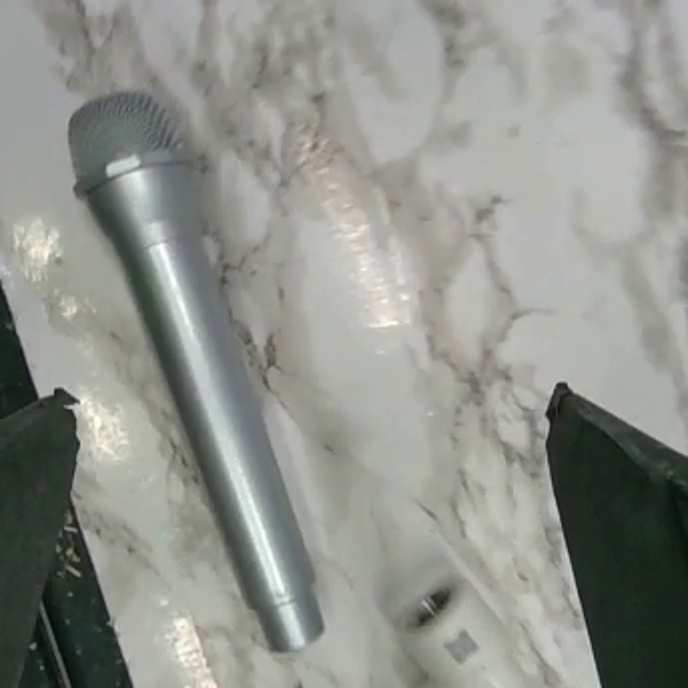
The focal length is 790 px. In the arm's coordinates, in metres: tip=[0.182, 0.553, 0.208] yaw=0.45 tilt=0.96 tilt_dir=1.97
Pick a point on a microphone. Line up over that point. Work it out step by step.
Microphone: at (133, 169)
Going straight down, the gripper lands at: (292, 395)
Offset right in the image ≈ -0.062 m
Offset up in the image ≈ 0.088 m
Image right, in the arm's axes = (cos(yaw), sin(yaw)) = (cos(0.45), sin(0.45)) = (0.900, 0.435)
Image up, in the arm's axes = (-sin(yaw), cos(yaw)) = (-0.435, 0.900)
Move = offset right · image right + offset up · image up = -0.062 · (0.900, 0.435) + 0.088 · (-0.435, 0.900) = (-0.094, 0.052) m
Target = tip + move = (0.182, 0.553) + (-0.094, 0.052) = (0.088, 0.605) m
Distance to move = √((-0.094)² + 0.052²) = 0.107 m
Lined up already (within 0.02 m)? 0.107 ≥ 0.02, so no
